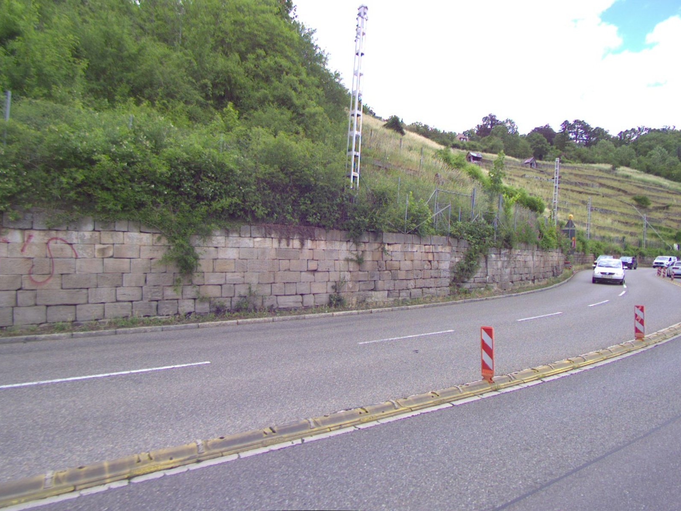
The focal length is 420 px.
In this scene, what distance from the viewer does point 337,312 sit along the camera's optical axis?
1156 centimetres

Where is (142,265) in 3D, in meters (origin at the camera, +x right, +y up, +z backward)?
(-4.41, -0.22, -9.11)

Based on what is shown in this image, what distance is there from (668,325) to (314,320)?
817cm

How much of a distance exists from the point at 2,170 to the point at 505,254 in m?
18.5

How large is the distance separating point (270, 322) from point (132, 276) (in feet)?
10.6

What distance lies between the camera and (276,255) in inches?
438

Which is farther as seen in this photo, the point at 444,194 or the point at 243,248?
the point at 444,194

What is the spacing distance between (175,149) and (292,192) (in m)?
3.43

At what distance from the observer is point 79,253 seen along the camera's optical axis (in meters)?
8.40

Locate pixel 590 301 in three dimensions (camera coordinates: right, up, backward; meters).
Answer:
(9.12, -1.62, -15.89)

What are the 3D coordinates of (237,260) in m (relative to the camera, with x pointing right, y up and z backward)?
(-2.59, -0.13, -10.44)

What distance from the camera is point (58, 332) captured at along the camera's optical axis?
7.82 meters

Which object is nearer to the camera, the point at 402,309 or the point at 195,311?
the point at 195,311

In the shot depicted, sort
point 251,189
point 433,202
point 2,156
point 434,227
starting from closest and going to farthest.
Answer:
point 2,156 < point 251,189 < point 434,227 < point 433,202

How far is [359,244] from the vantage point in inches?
509

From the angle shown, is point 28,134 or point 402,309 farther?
point 402,309

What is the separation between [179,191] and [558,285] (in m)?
20.0

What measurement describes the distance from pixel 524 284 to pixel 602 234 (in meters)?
54.8

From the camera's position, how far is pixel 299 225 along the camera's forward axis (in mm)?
11486

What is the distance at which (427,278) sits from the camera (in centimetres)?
1518

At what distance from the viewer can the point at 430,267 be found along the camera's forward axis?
50.1 ft

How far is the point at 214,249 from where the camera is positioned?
10.1 meters

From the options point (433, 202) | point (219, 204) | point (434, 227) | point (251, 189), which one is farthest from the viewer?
point (433, 202)
